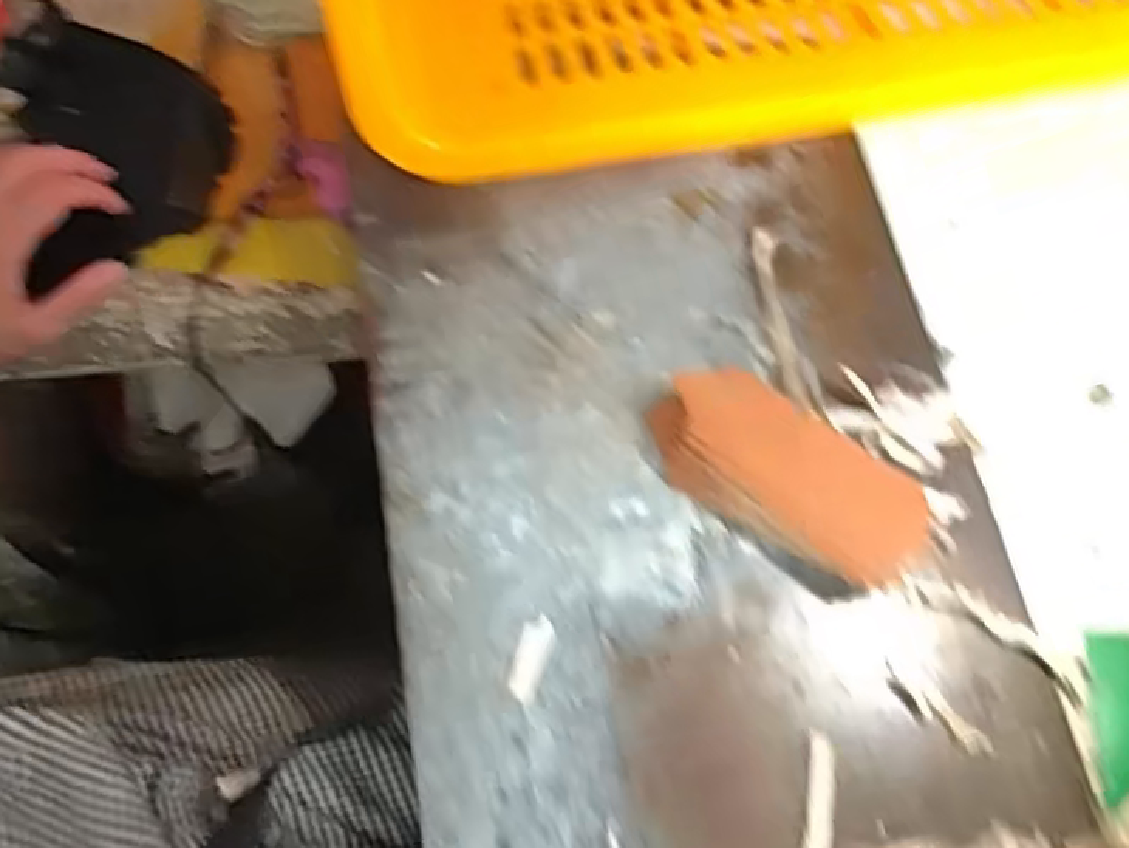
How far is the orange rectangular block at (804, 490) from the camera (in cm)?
38.5
